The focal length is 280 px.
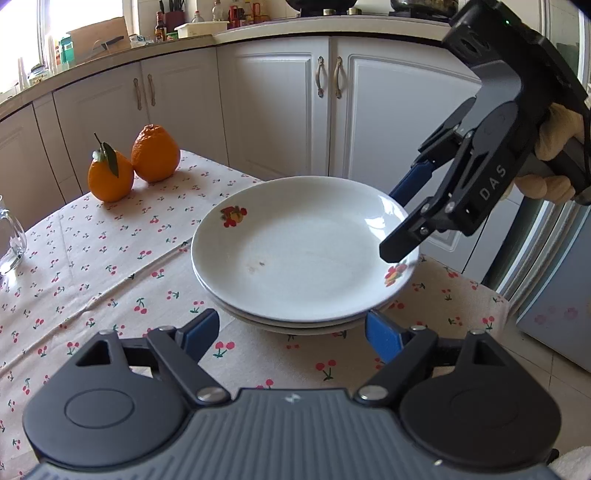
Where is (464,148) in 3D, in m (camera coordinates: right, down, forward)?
(0.104, -0.060, 0.135)

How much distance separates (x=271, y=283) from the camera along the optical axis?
20.2 centimetres

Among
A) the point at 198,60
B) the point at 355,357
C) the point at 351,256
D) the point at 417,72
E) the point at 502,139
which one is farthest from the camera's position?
the point at 198,60

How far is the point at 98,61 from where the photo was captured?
24.88 inches

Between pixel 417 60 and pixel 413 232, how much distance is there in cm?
68.5

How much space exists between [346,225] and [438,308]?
0.11m

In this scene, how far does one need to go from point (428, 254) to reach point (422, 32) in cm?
70.8

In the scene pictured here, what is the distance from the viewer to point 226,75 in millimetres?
1055

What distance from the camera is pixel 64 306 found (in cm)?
20.6

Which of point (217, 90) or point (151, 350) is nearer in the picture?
point (151, 350)

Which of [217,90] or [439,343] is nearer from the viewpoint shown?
[439,343]

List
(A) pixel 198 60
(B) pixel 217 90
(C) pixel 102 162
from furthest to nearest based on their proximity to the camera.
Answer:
(B) pixel 217 90 > (A) pixel 198 60 > (C) pixel 102 162

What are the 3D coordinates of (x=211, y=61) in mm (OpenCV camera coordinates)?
(-376, -864, 1016)

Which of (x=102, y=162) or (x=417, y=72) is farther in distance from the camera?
(x=417, y=72)

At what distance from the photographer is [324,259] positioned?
218 millimetres

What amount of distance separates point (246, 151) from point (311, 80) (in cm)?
54.8

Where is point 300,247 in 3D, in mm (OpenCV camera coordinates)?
(7, -1, 231)

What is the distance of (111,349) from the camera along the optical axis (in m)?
0.07

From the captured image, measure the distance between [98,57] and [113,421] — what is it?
1.58 metres

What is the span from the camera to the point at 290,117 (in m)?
0.96

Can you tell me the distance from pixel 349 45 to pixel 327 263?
772 millimetres

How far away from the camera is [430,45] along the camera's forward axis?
50.1 centimetres

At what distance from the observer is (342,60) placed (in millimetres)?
697
